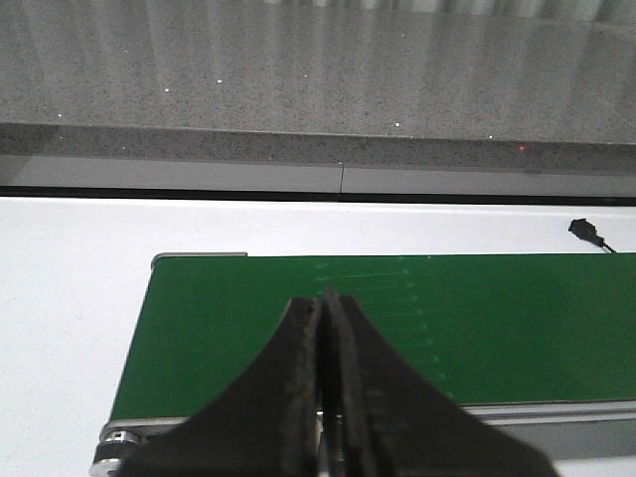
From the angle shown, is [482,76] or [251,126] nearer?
[251,126]

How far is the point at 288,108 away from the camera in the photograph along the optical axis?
0.615 metres

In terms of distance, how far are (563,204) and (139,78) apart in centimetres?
59.4

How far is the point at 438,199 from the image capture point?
2.086ft

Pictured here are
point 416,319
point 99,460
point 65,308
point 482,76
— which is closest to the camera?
point 99,460

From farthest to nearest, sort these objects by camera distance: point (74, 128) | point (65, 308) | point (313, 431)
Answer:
1. point (74, 128)
2. point (65, 308)
3. point (313, 431)

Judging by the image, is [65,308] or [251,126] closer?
[65,308]

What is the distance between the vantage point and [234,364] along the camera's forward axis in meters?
0.332

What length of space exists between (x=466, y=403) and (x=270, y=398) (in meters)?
0.282

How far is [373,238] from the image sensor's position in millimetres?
565

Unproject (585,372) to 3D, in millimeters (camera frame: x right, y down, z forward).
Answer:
(185, 108, 341)

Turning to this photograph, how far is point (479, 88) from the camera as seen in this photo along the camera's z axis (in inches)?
27.94

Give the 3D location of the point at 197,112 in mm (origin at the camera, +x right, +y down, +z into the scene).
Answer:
(-146, -125, 587)

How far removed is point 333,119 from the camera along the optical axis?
1.952 feet

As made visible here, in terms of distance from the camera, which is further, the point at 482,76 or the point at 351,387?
the point at 482,76

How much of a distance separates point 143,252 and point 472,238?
372mm

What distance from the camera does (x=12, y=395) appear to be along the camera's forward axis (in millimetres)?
377

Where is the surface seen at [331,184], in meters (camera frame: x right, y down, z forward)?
(0.016, -0.041, 0.613)

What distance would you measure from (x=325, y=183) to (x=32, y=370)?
1.188 feet

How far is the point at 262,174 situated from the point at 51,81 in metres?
0.307

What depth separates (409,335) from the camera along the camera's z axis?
1.179 ft

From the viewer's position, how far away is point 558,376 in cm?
33.7

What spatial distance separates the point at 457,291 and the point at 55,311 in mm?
357
